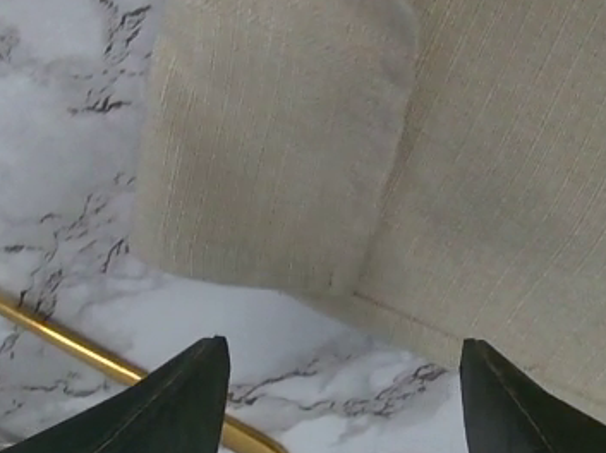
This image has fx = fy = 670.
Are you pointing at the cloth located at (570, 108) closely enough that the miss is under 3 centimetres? No
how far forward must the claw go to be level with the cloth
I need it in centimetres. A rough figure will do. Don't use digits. Five centimetres
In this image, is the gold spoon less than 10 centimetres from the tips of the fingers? Yes
